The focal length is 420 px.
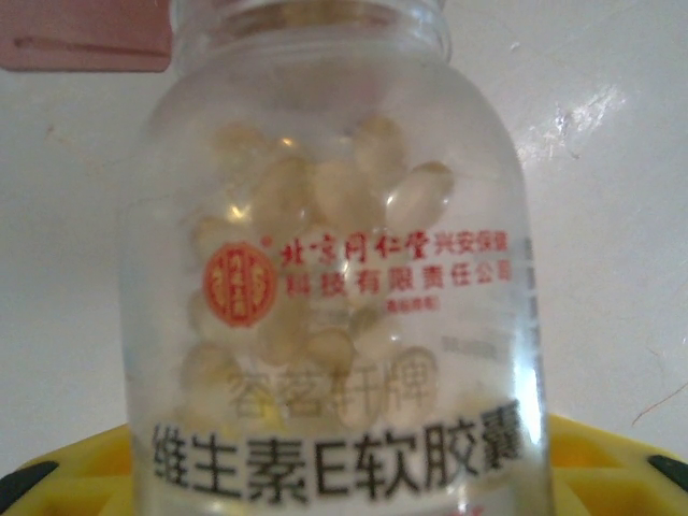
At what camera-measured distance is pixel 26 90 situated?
94 mm

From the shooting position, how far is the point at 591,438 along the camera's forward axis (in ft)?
0.232

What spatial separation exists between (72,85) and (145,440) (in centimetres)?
7.9

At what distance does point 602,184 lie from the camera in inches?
4.83

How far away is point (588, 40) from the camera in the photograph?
0.340ft

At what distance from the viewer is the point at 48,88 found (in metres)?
0.094

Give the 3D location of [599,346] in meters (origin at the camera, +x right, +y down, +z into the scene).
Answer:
(0.094, 0.033, 0.154)

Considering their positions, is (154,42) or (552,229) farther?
(552,229)

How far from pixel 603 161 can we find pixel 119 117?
12.9cm

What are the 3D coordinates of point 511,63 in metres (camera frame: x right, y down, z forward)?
(0.041, -0.048, 0.104)

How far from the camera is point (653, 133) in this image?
0.385ft

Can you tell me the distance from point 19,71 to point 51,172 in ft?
0.074

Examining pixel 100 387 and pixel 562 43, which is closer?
pixel 562 43

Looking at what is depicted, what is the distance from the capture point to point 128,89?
9.6 centimetres

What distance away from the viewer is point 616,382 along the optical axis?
0.539 ft

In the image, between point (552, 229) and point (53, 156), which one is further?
point (552, 229)

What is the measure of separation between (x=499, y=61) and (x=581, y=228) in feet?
0.191

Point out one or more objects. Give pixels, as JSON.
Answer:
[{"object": "clear capsule-filled bottle", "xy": [333, 280]}]
